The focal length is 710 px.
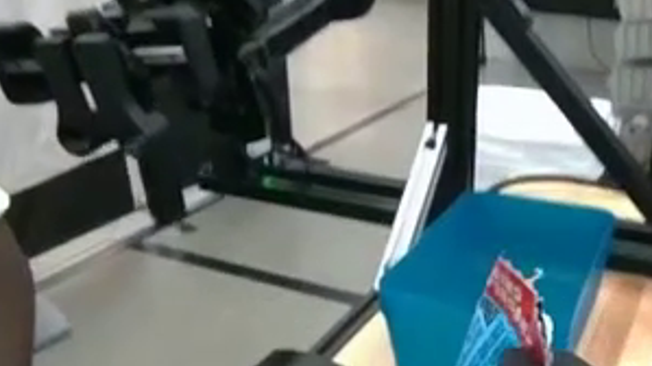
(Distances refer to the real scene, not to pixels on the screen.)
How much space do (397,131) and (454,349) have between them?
3.185 m

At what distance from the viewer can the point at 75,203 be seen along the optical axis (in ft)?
8.064

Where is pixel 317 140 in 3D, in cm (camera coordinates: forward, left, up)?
(360.1, 2.4, 20.2)

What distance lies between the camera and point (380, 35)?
13.663 ft

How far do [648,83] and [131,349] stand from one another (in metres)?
1.868

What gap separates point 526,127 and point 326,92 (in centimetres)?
207.3

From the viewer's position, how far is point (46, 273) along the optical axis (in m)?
2.330

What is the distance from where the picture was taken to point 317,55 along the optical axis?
3.770 metres

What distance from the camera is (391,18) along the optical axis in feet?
14.432

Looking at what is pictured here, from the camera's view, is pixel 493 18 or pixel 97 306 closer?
pixel 493 18

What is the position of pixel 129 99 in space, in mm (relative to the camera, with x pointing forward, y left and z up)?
(570, 139, 59)

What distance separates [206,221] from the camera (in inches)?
106.81

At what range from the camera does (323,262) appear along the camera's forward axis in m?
2.349

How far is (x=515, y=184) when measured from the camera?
29.16 inches

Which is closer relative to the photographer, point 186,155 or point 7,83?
point 7,83

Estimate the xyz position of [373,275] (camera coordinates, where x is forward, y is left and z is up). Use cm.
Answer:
(223.6, -15.6, -29.2)

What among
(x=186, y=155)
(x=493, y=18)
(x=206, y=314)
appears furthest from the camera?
(x=206, y=314)

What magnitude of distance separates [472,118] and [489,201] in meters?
0.079

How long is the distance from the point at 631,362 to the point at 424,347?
0.147 meters

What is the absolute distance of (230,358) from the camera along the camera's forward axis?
1878 mm

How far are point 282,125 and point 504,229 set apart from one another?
0.288m

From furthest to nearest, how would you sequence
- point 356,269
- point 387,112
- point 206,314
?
point 387,112 → point 356,269 → point 206,314

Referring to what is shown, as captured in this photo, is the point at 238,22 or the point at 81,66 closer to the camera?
the point at 81,66
